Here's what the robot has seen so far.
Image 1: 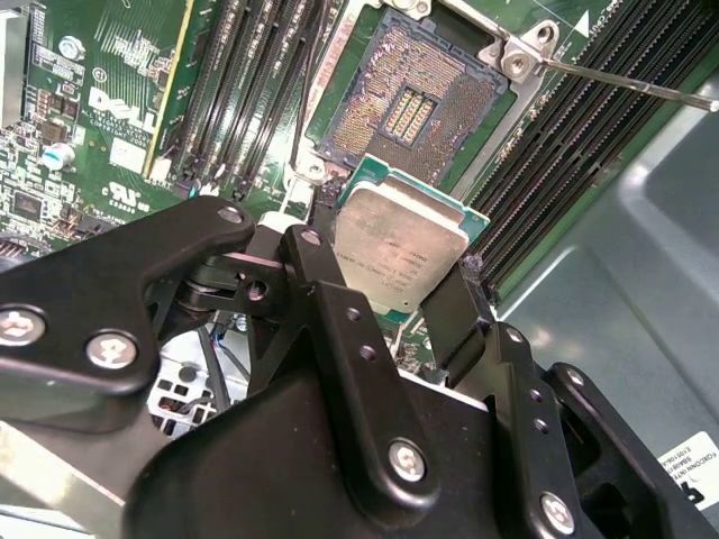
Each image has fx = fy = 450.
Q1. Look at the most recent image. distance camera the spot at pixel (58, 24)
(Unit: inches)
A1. The z-distance from the camera to the spot at pixel (58, 24) is 6 inches.

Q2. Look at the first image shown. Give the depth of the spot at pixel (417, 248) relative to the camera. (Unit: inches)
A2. The spot at pixel (417, 248) is at a depth of 6 inches.

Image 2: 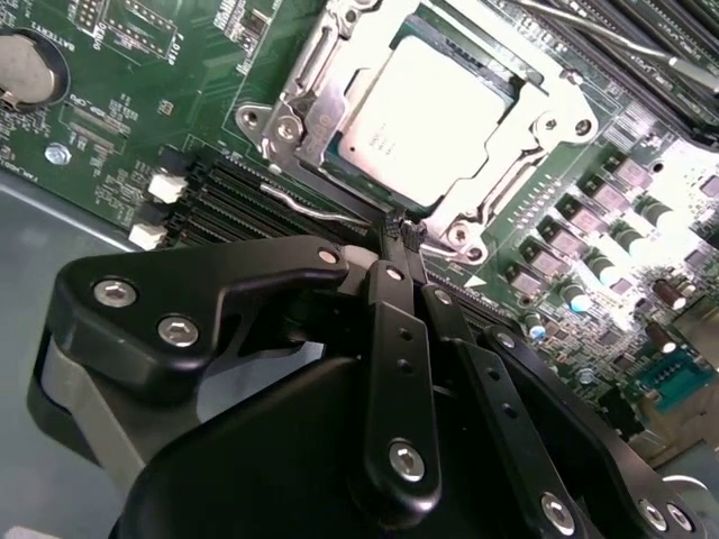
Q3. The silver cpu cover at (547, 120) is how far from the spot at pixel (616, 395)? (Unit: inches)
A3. The 3D distance between the spot at pixel (616, 395) and the silver cpu cover at (547, 120) comes to 5 inches.

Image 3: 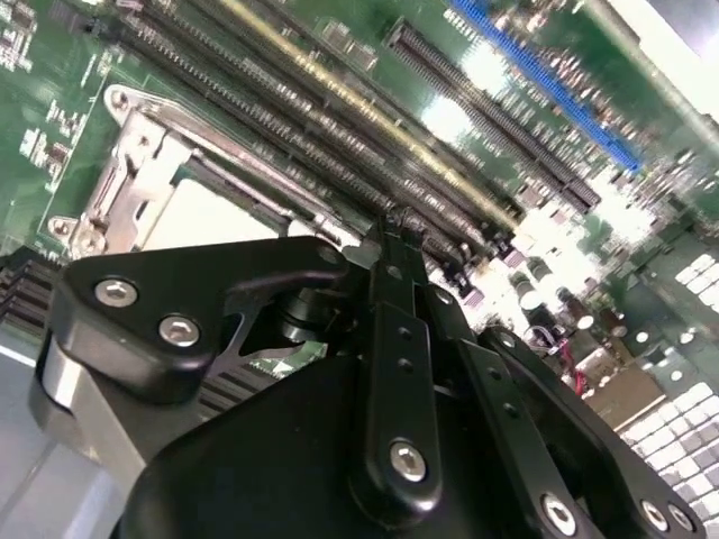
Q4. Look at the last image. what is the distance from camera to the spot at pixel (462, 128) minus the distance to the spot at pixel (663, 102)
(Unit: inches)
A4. The spot at pixel (462, 128) is more remote from the camera than the spot at pixel (663, 102) by 3 inches.

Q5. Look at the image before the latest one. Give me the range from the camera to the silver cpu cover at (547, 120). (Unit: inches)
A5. From where the picture was taken, the silver cpu cover at (547, 120) is about 5 inches away.

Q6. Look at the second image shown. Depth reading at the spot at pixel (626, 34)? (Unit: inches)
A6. The spot at pixel (626, 34) lies at roughly 5 inches from the camera.

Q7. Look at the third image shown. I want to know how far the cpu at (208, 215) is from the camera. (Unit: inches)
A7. The cpu at (208, 215) lies at roughly 6 inches from the camera.

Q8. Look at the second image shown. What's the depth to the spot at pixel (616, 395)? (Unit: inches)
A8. The camera's distance to the spot at pixel (616, 395) comes out to 8 inches.

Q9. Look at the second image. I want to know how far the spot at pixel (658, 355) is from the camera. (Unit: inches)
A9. The range from the camera to the spot at pixel (658, 355) is 8 inches.

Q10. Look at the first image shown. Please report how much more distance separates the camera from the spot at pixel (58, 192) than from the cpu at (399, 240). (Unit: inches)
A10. From the viewpoint, the spot at pixel (58, 192) is farther than the cpu at (399, 240) by approximately 2 inches.

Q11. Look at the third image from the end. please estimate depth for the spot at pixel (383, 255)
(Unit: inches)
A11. The spot at pixel (383, 255) has a depth from the camera of 6 inches.

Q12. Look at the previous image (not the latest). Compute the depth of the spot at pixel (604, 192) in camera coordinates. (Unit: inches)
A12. Looking through the camera, the spot at pixel (604, 192) is about 6 inches away.

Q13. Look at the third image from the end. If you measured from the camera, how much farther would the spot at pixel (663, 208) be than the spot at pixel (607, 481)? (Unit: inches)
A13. The distance from the camera to the spot at pixel (663, 208) minus the distance to the spot at pixel (607, 481) comes out to 3 inches.

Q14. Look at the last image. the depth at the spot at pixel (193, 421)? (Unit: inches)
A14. The range from the camera to the spot at pixel (193, 421) is 3 inches.

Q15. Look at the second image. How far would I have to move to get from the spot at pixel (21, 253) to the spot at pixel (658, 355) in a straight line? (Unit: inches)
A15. Going straight from the spot at pixel (21, 253) to the spot at pixel (658, 355) covers 10 inches.

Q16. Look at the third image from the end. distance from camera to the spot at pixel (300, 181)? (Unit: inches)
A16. Looking through the camera, the spot at pixel (300, 181) is about 7 inches away.

